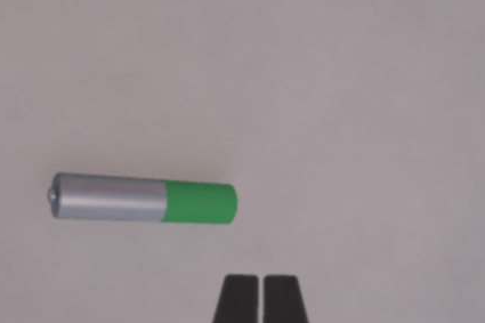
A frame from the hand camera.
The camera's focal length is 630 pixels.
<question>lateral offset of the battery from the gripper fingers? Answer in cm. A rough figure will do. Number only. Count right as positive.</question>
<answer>-3</answer>
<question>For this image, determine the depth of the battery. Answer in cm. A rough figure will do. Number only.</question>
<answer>14</answer>
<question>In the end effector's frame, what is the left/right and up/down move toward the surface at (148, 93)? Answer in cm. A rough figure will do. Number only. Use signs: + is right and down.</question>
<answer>-3, -3</answer>
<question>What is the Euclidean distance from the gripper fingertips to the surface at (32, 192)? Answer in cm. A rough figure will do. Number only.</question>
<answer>6</answer>
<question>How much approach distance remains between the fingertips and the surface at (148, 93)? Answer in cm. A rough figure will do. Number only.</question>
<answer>4</answer>
